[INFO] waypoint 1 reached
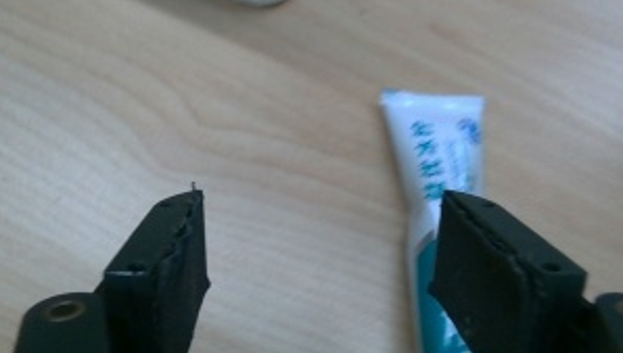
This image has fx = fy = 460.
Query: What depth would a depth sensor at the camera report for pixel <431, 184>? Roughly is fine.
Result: I'd estimate 7 inches.
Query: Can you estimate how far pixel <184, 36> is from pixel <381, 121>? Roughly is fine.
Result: 4 inches
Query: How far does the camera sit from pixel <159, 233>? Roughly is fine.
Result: The camera is 3 inches from pixel <159, 233>.
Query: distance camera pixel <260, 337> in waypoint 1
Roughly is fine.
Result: 6 inches or so.
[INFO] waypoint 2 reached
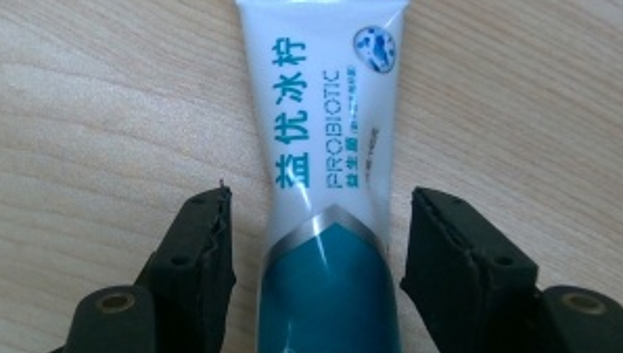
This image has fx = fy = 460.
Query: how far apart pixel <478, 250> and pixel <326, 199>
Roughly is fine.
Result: They're about 1 inch apart.
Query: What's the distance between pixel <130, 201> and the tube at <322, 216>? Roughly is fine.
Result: About 2 inches, straight-line.
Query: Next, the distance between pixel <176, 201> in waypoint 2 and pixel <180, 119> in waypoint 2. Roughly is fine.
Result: About 1 inch, straight-line.
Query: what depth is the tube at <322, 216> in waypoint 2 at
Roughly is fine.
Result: 4 inches or so.
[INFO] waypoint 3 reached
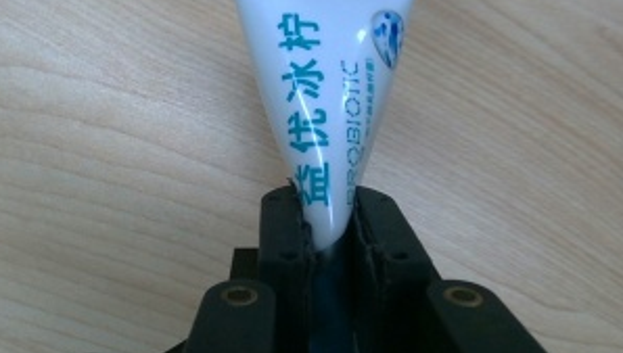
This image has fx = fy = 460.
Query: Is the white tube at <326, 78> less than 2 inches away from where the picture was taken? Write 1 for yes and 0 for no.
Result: 0
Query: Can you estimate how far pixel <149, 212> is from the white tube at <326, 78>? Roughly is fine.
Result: Looks like 3 inches.
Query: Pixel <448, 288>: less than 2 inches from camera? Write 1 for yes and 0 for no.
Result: 0
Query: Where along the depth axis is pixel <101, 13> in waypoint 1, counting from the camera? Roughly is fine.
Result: Its depth is about 8 inches.
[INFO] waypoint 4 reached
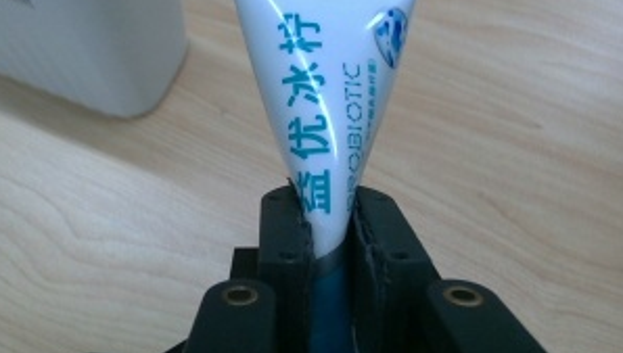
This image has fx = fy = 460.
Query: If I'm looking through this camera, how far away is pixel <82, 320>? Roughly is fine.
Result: Estimated at 8 inches.
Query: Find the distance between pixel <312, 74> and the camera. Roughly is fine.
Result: Approximately 3 inches.
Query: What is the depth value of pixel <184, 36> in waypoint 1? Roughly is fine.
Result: Pixel <184, 36> in waypoint 1 sits about 8 inches away.
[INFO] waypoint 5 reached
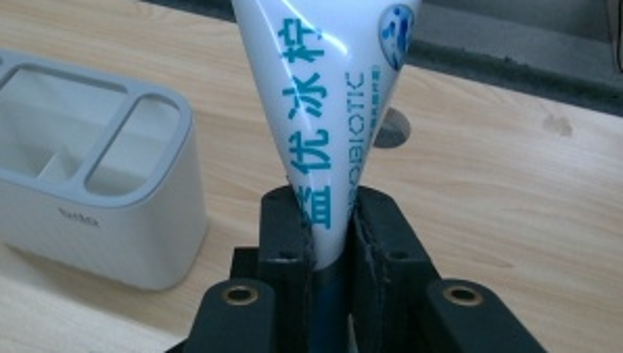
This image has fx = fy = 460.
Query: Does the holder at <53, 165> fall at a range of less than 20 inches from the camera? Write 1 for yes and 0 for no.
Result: 1
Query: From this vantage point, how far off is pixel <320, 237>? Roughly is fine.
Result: That's 4 inches.
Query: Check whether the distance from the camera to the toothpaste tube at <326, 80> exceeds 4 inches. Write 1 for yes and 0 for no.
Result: 0
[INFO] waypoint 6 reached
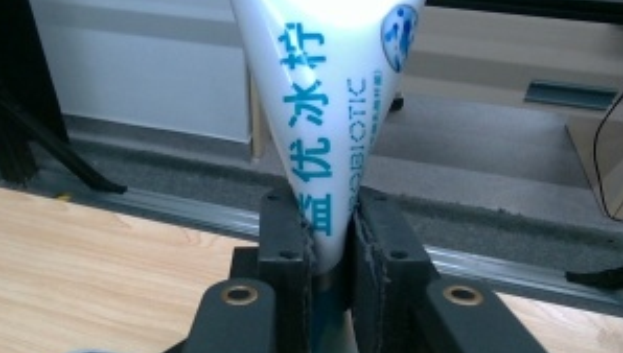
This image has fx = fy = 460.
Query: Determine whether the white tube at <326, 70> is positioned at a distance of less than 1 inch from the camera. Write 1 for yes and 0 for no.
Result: 0
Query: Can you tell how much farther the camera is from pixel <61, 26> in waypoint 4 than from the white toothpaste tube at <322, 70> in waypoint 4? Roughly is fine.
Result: About 4 inches further away.
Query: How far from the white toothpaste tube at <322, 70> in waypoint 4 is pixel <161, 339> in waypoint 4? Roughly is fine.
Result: That's roughly 7 inches.
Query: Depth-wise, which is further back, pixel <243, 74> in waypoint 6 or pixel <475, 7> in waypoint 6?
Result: The more distant is pixel <243, 74> in waypoint 6.
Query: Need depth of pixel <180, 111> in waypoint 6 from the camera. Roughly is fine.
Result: 60 inches.
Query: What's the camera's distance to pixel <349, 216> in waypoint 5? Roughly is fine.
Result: 4 inches.
